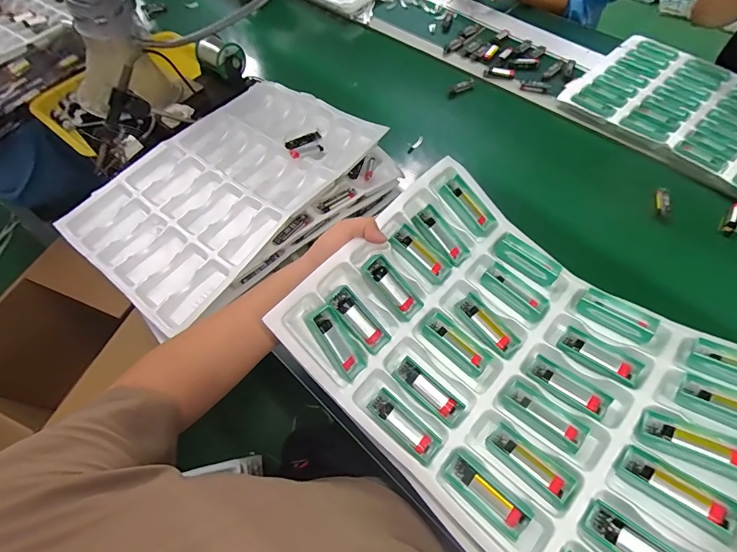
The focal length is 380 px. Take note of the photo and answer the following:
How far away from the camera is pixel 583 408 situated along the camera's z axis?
381 millimetres

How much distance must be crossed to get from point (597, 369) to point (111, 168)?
82.0cm

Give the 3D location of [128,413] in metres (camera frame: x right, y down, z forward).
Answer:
(-0.216, 0.124, 0.346)

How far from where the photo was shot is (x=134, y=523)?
0.218 m

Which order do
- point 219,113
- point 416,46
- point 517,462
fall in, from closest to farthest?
1. point 517,462
2. point 219,113
3. point 416,46

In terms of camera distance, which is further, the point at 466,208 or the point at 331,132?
the point at 331,132

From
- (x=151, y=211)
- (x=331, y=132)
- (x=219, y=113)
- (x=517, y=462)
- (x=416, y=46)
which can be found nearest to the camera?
(x=517, y=462)

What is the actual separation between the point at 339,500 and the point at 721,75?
1124 millimetres

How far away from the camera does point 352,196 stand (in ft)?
2.105

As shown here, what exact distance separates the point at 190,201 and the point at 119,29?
0.323 m

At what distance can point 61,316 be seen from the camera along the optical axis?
4.315 feet

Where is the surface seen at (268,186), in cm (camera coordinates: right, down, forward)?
(-16.6, -14.9, 64.1)

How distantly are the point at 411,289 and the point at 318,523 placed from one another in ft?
0.795

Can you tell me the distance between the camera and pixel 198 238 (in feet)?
1.916

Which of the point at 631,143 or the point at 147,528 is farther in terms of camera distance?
the point at 631,143

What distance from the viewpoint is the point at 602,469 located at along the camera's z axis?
34.3 centimetres

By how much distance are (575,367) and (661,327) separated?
0.356 ft

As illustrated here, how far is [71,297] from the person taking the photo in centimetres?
130.0

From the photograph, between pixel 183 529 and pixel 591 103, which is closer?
pixel 183 529

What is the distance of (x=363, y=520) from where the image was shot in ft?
1.212

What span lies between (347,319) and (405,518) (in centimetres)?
26.7

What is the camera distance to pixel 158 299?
1.744ft

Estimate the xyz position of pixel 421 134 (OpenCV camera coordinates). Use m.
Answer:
(0.111, -0.297, 0.809)
